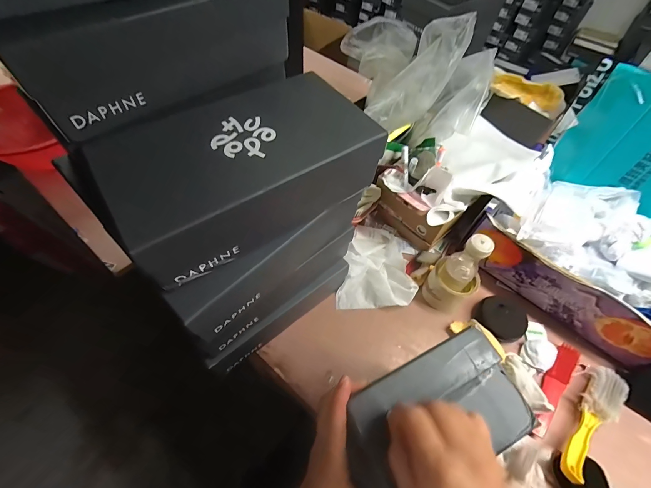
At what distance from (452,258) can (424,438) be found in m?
0.43

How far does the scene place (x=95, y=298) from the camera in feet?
4.07

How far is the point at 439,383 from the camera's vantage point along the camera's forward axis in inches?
11.01

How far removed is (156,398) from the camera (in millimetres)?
1197

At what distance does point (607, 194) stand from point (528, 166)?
0.574ft

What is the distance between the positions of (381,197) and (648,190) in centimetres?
53.5

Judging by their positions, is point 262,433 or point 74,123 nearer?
point 74,123

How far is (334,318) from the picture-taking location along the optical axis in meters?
0.62

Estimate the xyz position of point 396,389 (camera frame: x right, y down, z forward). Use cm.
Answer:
(6.5, 13.4, 27.5)

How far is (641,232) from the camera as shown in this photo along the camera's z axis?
61.2cm

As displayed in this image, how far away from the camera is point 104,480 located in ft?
3.36

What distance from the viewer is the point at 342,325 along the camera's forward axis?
616 millimetres

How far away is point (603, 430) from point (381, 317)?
17.55 inches

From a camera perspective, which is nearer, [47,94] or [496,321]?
[47,94]

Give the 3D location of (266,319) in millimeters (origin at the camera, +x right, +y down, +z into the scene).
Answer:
(-100, 128, 510)

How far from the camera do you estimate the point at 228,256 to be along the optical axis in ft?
1.13

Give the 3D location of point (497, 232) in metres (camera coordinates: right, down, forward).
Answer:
(0.338, -0.023, 0.592)

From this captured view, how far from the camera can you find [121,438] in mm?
1086

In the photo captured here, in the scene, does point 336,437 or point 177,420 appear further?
point 177,420

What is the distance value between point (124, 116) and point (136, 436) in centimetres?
125.2

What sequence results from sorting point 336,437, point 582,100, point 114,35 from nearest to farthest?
point 336,437
point 114,35
point 582,100

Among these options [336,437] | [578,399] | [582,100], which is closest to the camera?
[336,437]

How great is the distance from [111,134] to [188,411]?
1.24 meters
